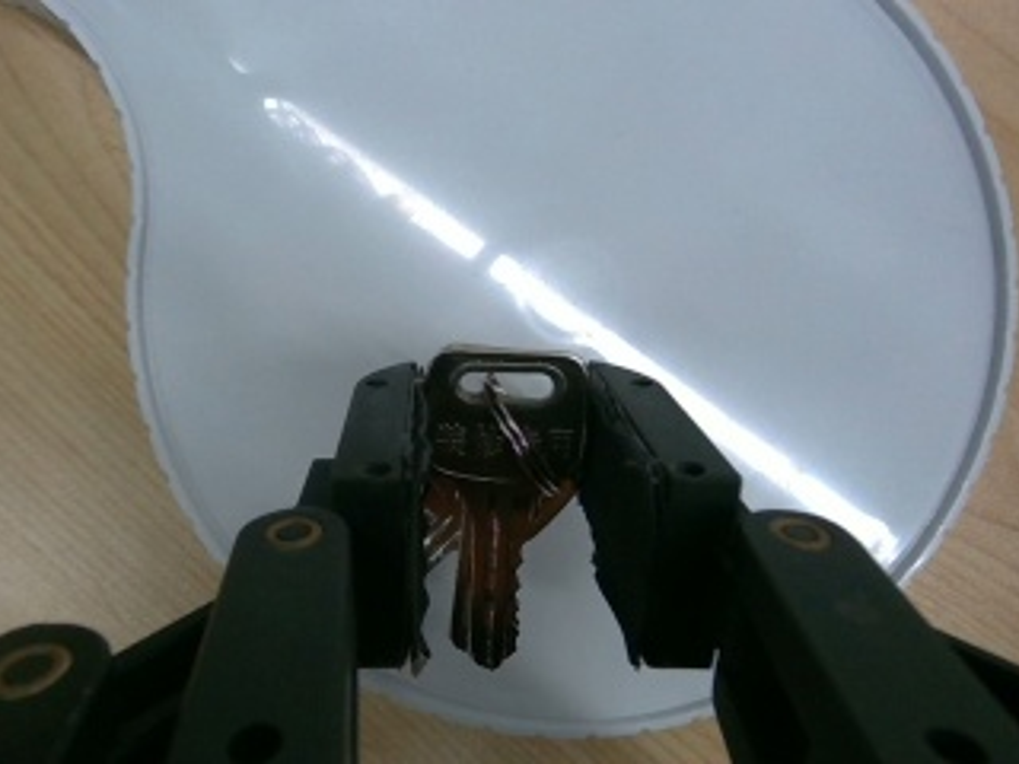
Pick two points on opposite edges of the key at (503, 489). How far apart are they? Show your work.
Actual size ≈ 4.3 cm
Edge pixels: (499, 667), (507, 352)
Apparent size = √((507 − 499)² + (667 − 352)²) = 315 px
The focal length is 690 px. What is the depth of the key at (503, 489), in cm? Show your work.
Distance = focal length × actual size / apparent size = 690 × 4.3 / 315 = 9.4 cm
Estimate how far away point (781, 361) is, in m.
0.13
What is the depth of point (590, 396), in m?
0.10
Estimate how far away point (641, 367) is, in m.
0.13
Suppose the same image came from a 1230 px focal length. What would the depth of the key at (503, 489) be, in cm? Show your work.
Distance = focal length × actual size / apparent size = 1230 × 4.3 / 315 = 16.8 cm
